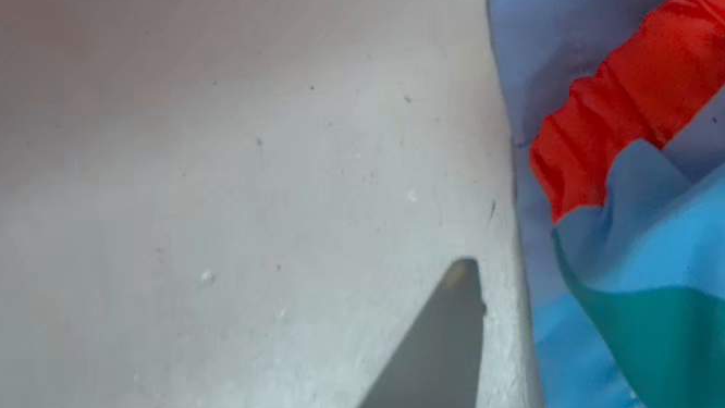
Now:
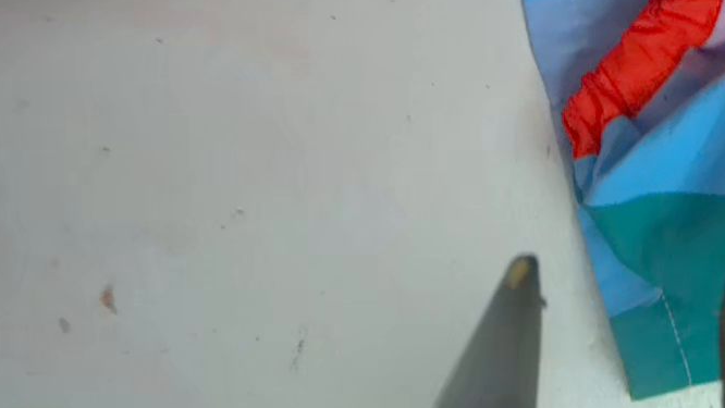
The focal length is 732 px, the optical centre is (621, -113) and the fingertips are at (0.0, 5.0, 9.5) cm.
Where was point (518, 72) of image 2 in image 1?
[461, 71]
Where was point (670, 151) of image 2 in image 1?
out of view
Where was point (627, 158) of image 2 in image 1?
[671, 219]
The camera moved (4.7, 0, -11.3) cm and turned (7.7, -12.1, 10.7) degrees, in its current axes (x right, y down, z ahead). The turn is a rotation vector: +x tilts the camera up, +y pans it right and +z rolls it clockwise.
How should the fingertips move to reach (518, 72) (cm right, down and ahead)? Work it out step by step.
In image 1: (461, 71)
Lens distortion: small
With the camera's turn undone = (461, 71) rotated by (-7.7, 12.1, -10.7) degrees = (661, 188)
Parallax in x = 661 - 518 = 143 px
Pixels from centre = 661 - 621 = 40 px
Depth = (focal length * move right - pixels from centre * move ahead) / parallax = (732 * 4.7 - 40 * (-11.3)) / 143 = (3440.4 - (-452)) / 143 = 3892.4 / 143 = 27.2 cm
Right of the camera ~ -3.8 cm
Down from the camera ~ 6.4 cm
From the fingertips = (right, down, depth) - fingertips = (-3.8, 6.4, 27.2) - (0.0, 5.0, 9.5) = (-3.8, 1.4, 17.7) cm
If I closed now, would that point be between the fingertips? no
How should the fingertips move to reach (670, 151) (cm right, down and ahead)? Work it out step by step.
In image 1: out of view, so can't triangulate
Estimated depth ~ 24.3 cm
Right of the camera ~ 1.6 cm
Down from the camera ~ 8.2 cm
From the fingertips = (right, down, depth) - fingertips = (1.6, 8.2, 24.3) - (0.0, 5.0, 9.5) = (1.6, 3.2, 14.8) cm
If I closed now, would that point be between the fingertips? no
